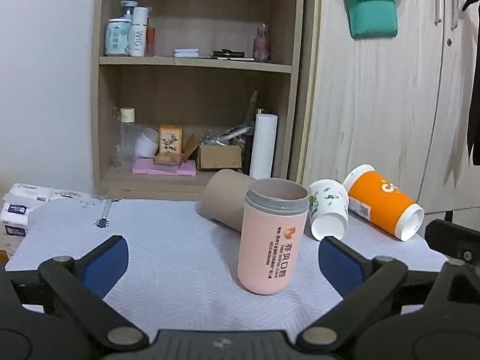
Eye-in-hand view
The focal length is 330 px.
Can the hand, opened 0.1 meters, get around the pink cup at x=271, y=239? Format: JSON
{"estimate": true}

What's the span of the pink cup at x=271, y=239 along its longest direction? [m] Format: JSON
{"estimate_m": 0.122}

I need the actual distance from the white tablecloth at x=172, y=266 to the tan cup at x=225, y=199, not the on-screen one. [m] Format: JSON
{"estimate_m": 0.118}

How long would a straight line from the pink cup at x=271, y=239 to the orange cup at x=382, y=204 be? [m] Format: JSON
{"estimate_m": 0.266}

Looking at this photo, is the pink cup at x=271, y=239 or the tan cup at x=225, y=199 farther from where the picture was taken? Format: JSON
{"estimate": "tan cup"}

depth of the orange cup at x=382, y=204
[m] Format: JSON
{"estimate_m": 0.467}

